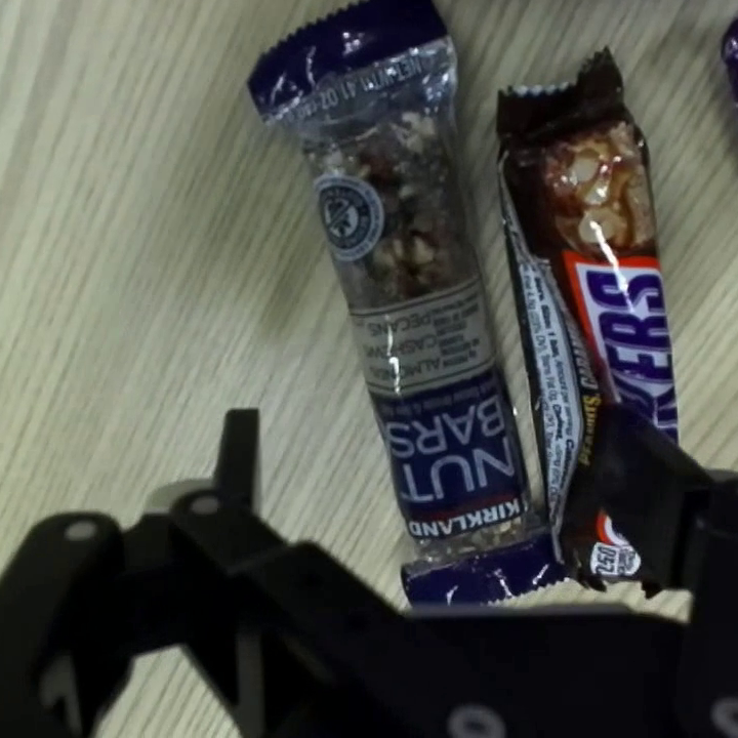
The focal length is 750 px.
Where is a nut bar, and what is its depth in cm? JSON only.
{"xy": [572, 162], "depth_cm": 16.1}
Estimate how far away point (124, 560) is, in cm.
11.4
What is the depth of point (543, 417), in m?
0.206
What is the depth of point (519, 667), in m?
0.085
